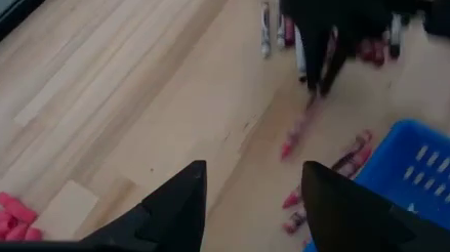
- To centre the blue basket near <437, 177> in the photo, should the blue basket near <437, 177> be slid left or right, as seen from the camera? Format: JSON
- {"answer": "left"}
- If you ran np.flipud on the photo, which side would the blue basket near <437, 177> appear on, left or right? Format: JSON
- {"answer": "right"}
